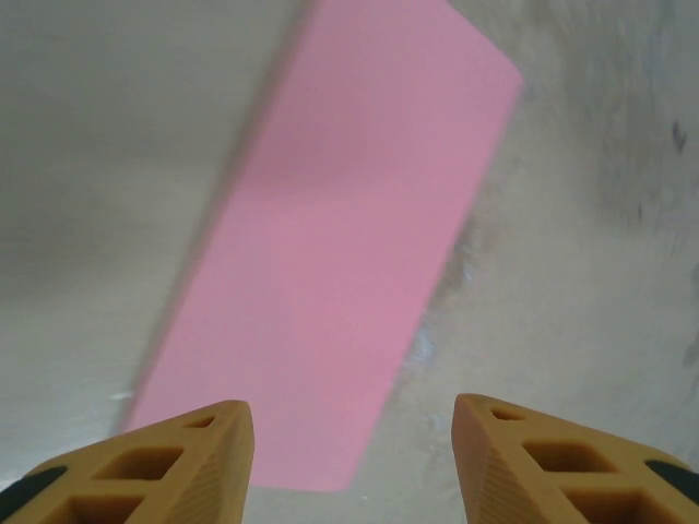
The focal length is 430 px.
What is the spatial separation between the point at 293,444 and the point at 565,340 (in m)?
0.196

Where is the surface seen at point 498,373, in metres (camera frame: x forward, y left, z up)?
(0.240, -0.087, -0.065)

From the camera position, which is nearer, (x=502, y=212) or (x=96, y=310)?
(x=96, y=310)

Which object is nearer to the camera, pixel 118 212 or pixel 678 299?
pixel 118 212

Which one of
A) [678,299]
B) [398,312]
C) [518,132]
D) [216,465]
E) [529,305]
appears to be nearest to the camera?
[216,465]

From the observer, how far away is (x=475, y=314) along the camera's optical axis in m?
0.221

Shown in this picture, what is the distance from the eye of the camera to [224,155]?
0.450 feet

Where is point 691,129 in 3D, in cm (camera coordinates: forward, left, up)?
(33.2, -27.3, 10.2)

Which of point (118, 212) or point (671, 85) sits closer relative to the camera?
point (118, 212)

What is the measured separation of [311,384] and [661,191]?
1.021ft

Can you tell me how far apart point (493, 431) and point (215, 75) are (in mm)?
124

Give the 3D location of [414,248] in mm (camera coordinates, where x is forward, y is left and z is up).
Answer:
(190, -31, 5)

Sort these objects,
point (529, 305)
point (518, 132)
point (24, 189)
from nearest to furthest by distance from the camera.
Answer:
point (24, 189)
point (518, 132)
point (529, 305)

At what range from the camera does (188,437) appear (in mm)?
73

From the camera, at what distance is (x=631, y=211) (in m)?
0.298

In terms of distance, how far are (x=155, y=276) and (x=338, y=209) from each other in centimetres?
6.9

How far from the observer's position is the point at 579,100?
0.241 metres

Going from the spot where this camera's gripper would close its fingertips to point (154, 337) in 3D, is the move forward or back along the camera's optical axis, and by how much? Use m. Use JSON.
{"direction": "forward", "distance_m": 0.041}

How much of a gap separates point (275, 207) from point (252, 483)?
0.347 ft

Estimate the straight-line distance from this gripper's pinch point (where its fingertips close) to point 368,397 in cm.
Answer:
9.9

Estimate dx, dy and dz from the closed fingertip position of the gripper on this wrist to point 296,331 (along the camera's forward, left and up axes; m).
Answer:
(0.069, 0.019, 0.007)

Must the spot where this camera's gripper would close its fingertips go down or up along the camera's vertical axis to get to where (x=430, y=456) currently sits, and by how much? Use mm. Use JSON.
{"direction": "down", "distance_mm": 68}

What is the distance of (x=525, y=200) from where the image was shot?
0.229 meters

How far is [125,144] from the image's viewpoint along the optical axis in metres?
0.121

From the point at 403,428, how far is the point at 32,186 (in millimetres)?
176

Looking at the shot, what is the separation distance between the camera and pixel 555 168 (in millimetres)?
239

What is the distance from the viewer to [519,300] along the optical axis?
240 mm
